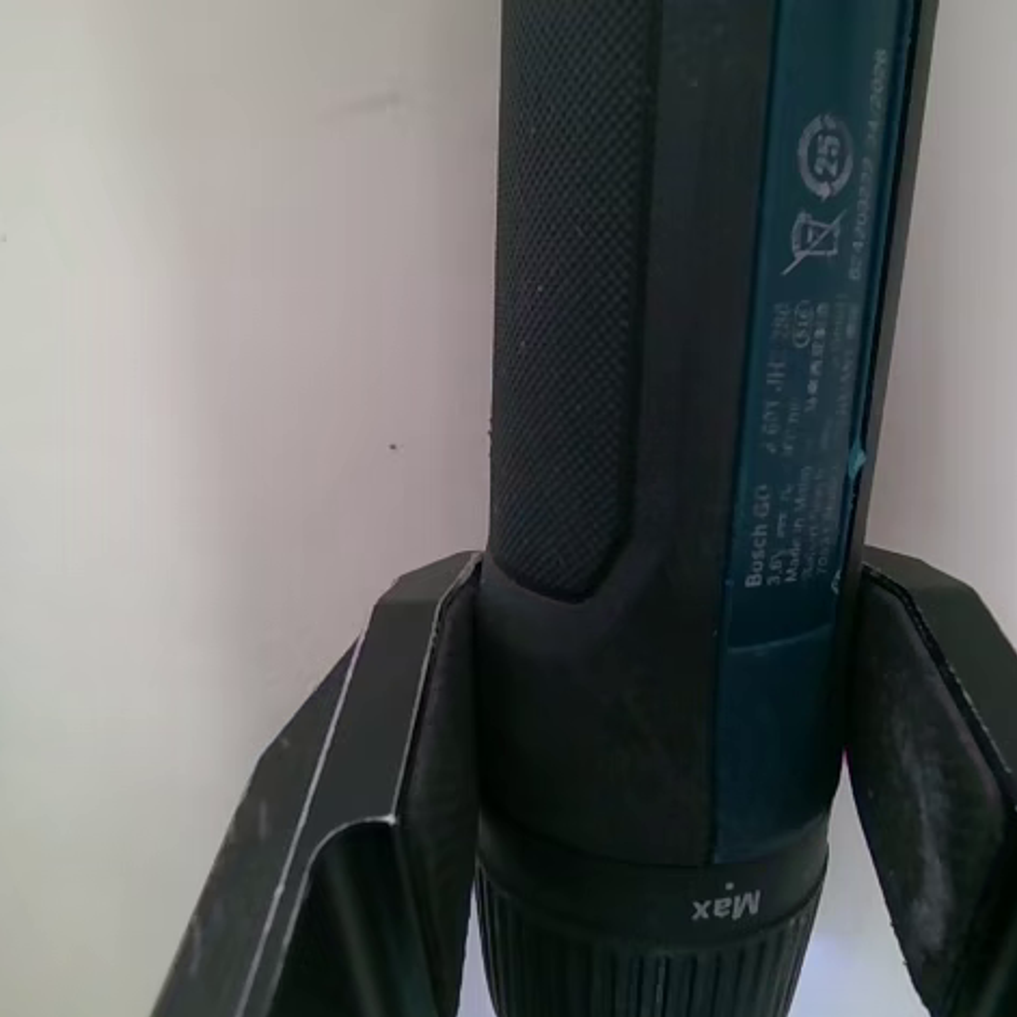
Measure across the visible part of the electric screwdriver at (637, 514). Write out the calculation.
Real span ≈ 3.4 cm
Edge pixels: (490, 508), (861, 524)
Span in the image = sqrt((861 - 490)^2 + (524 - 508)^2) = 371 px
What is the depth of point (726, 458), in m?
0.065
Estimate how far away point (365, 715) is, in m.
0.066
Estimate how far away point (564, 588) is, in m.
0.072
